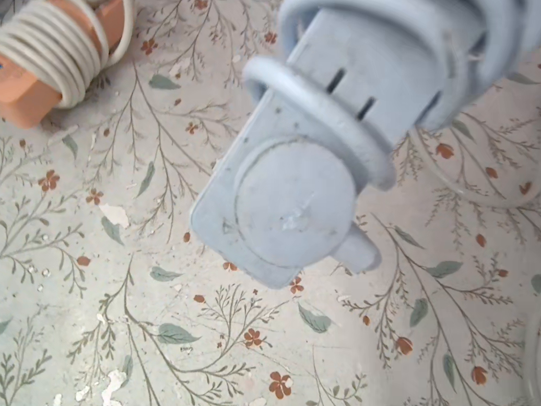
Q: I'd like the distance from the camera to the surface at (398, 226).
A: About 29.2 centimeters
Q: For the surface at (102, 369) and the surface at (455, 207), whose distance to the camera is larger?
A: The surface at (455, 207)
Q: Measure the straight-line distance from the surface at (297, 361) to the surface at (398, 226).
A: About 13.1 centimeters
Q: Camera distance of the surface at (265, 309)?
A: About 26.3 centimeters
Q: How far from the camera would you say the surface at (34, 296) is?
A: About 26.8 centimeters
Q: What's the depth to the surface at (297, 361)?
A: About 24.8 centimeters
